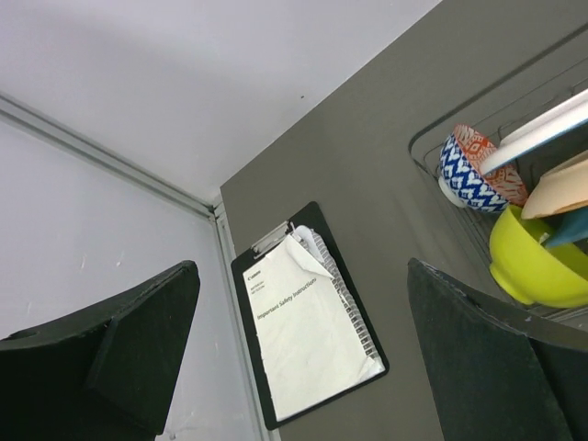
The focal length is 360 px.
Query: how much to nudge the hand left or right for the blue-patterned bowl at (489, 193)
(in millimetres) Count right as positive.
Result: +193
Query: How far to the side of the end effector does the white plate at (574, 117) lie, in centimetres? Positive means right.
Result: +20.6
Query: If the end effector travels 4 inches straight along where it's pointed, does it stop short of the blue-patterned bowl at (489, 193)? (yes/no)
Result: yes
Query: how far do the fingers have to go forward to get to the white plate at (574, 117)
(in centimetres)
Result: 15.3
